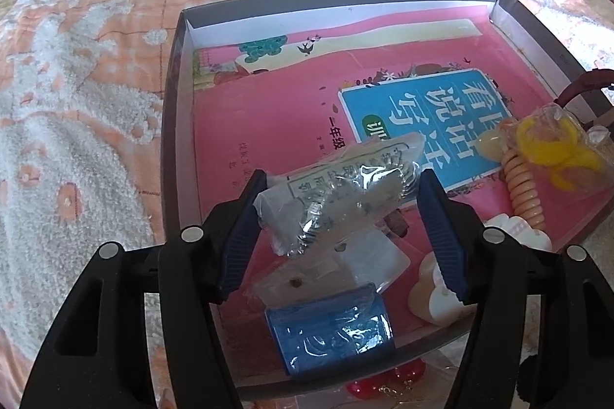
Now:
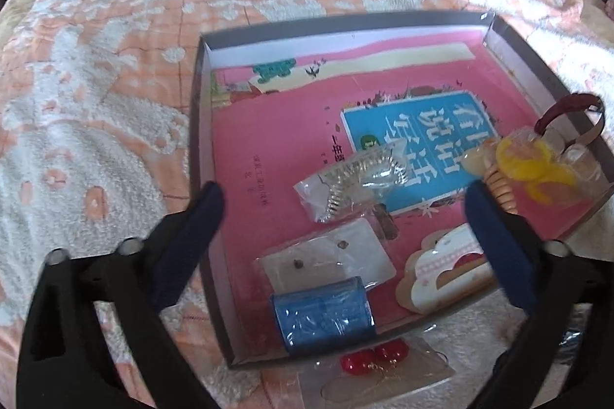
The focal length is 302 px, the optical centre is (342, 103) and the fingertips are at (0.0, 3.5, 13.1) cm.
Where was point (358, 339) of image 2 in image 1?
[373, 360]
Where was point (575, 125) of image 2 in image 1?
[591, 106]
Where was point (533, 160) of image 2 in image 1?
[559, 141]
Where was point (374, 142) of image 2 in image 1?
[378, 123]
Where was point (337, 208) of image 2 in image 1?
[337, 200]
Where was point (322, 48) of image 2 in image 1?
[316, 23]
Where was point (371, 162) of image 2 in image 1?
[375, 146]
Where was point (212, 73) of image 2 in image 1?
[195, 53]
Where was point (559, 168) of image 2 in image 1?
[585, 150]
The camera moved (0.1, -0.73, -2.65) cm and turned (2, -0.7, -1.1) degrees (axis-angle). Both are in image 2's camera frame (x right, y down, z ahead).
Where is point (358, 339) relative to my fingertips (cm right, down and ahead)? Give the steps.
In image 1: (373, 360)
Lens distortion: too large to triangulate
Depth by eye ≈ 10.2 cm
Right of the camera ≈ 0.7 cm
Down from the camera ≈ 10.3 cm
From the fingertips = (right, down, depth) - fingertips = (0.7, 10.3, 10.2) - (0.0, 3.5, 13.1) = (0.7, 6.8, -2.9) cm
Between the fingers? no
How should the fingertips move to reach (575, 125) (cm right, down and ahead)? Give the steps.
In image 1: (591, 106)
Lens distortion: too large to triangulate
Depth by eye ≈ 21.8 cm
Right of the camera ≈ 21.7 cm
Down from the camera ≈ 2.0 cm
From the fingertips = (right, down, depth) - fingertips = (21.7, 2.0, 21.8) - (0.0, 3.5, 13.1) = (21.7, -1.5, 8.7) cm
Between the fingers? no
